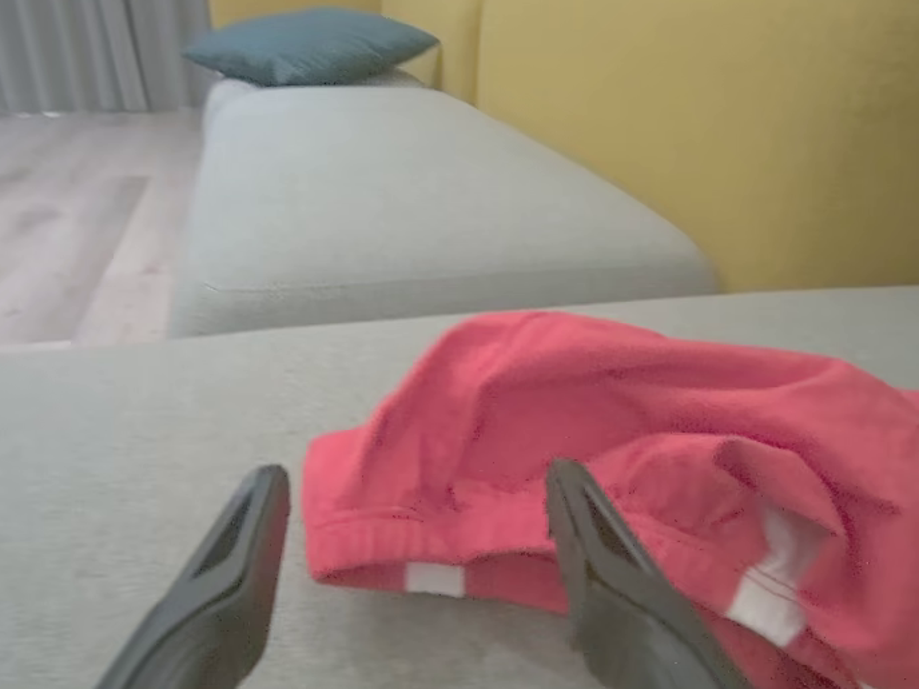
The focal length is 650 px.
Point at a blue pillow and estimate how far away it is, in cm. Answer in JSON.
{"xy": [321, 46], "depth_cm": 152.4}
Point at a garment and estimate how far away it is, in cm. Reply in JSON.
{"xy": [914, 593], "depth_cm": 16.1}
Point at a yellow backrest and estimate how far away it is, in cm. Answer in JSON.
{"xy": [824, 82], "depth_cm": 57.9}
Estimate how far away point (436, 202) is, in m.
0.700
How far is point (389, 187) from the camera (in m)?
0.724
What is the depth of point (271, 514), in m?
0.093
